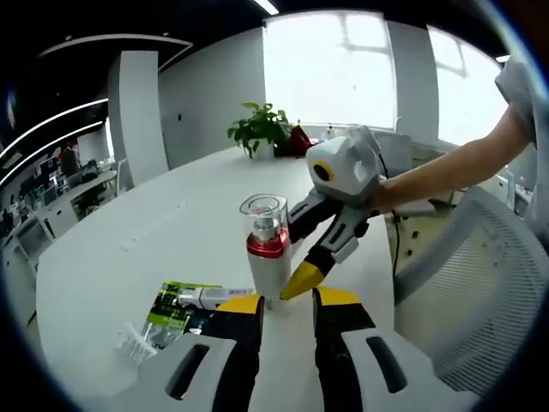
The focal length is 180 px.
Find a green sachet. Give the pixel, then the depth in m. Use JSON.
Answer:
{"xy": [182, 307], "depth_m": 0.218}

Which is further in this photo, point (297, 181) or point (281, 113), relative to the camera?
point (281, 113)

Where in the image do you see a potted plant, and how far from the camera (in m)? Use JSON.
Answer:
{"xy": [257, 133], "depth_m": 0.935}

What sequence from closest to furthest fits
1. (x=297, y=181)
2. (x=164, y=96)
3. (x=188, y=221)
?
1. (x=188, y=221)
2. (x=297, y=181)
3. (x=164, y=96)

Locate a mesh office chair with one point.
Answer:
(480, 283)

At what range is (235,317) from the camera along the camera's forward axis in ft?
0.23

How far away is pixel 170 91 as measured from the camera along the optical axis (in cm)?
254.3

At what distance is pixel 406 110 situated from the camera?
5.347ft

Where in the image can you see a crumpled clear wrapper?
(133, 343)

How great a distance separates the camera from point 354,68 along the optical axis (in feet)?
5.55

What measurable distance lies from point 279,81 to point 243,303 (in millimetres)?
2682

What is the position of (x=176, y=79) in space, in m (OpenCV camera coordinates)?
(-1.937, -2.400, 2.410)

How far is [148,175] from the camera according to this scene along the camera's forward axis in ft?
7.51

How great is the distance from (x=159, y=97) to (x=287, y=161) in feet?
11.84

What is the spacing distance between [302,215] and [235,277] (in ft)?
0.53

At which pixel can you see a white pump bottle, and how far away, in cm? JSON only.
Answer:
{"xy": [268, 257], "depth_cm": 16.6}

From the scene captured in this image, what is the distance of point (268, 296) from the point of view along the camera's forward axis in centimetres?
19.7

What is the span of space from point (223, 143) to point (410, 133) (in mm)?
2786

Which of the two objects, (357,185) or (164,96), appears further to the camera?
(164,96)

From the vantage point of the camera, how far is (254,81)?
216.7cm

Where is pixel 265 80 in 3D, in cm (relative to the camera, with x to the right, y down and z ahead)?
(-18.3, -177.7, 212.3)

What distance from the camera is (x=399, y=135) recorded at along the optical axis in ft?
4.50

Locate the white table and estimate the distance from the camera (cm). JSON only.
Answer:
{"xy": [129, 249], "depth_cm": 34.4}
